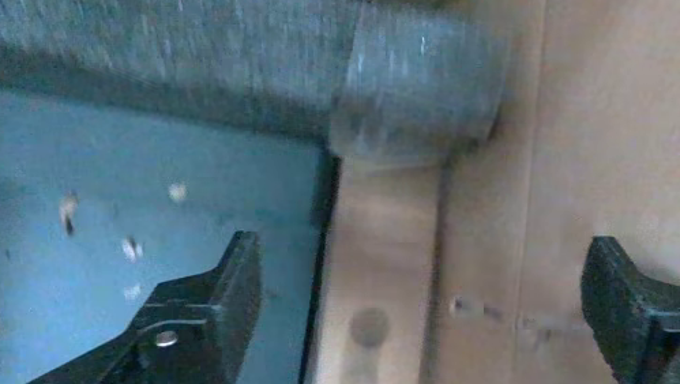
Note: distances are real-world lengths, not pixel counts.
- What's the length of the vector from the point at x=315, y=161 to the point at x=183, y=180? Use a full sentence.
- The point at x=315, y=161 and the point at x=183, y=180 sit about 0.06 metres from each other.
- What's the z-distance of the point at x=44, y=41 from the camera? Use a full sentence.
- The distance from the camera to the point at x=44, y=41 is 0.22 metres.
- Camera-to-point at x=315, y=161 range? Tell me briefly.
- The depth of the point at x=315, y=161 is 0.30 metres.
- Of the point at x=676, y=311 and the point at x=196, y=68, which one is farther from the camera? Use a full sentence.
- Of the point at x=196, y=68 and the point at x=676, y=311, the more distant from the viewpoint is the point at x=196, y=68.
